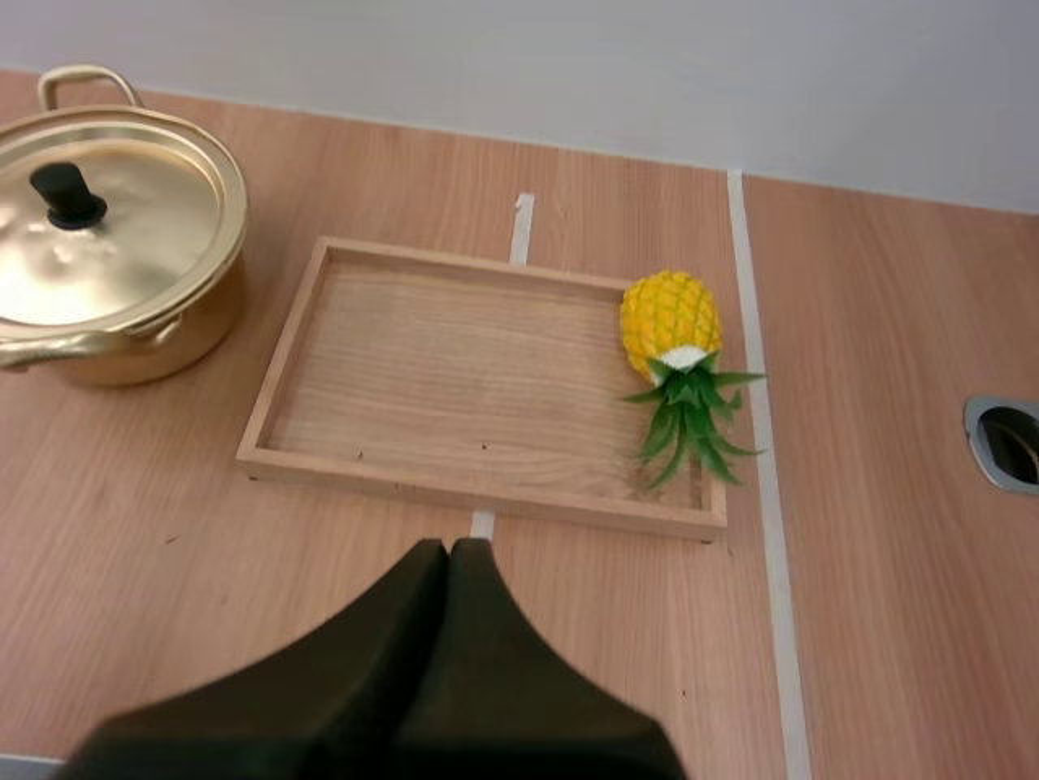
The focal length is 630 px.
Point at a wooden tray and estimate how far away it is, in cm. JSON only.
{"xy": [437, 382], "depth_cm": 37.8}
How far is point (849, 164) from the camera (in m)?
0.494
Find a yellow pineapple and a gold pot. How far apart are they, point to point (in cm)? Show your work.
Yellow pineapple: at (672, 330), depth ≈ 34.5 cm
Gold pot: at (116, 226), depth ≈ 32.8 cm
Offset across the image ≈ 30.1 cm
Depth offset = 34.5 − 32.8 = 1.7 cm
Total distance = √(offset across the image² + depth offset²) = √(30.1² + 1.7²) = 30.1 cm
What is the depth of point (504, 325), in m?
0.402
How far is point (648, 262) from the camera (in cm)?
45.1
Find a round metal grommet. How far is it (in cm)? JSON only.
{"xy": [1005, 437], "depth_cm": 40.4}
